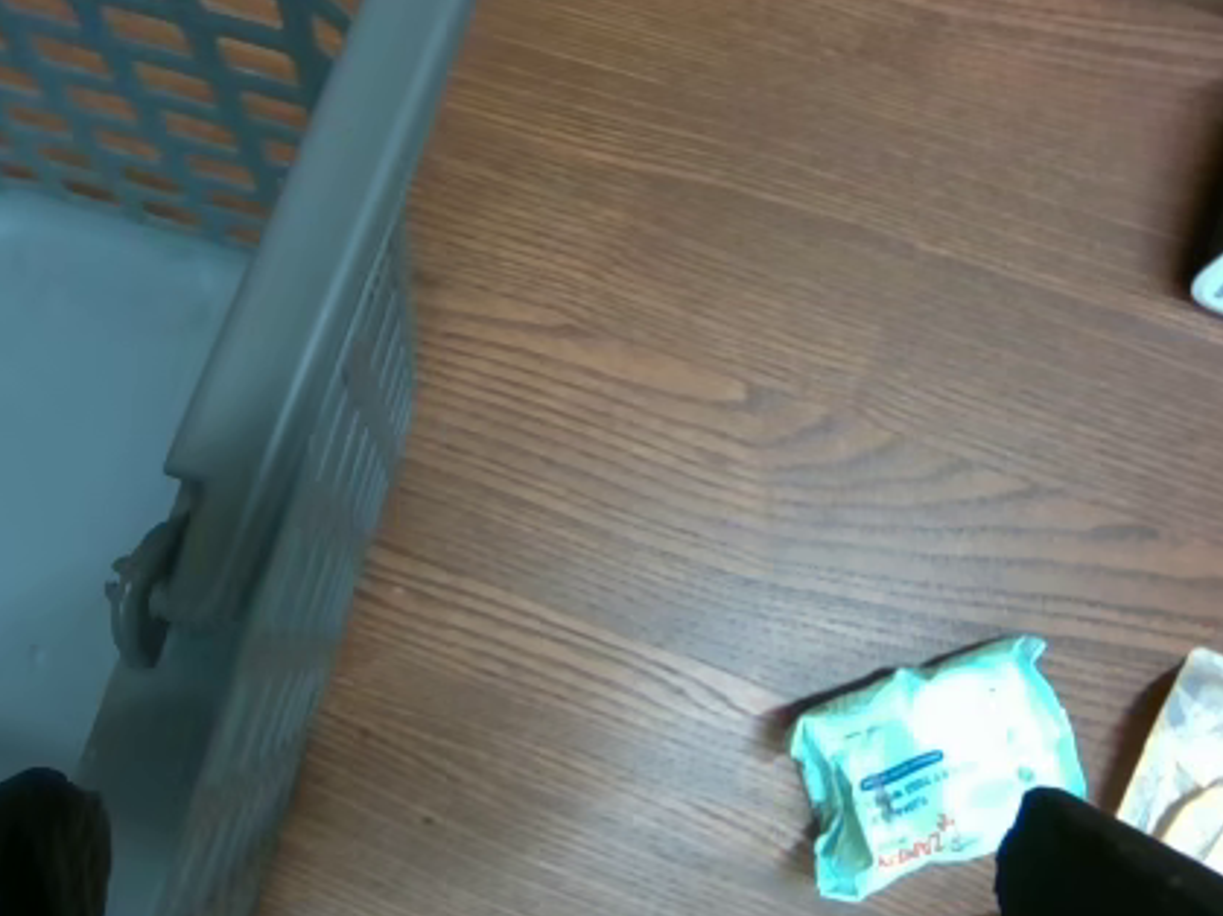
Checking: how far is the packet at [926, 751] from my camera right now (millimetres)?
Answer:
366
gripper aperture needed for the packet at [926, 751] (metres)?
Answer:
0.075
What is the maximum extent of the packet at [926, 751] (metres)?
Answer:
0.106
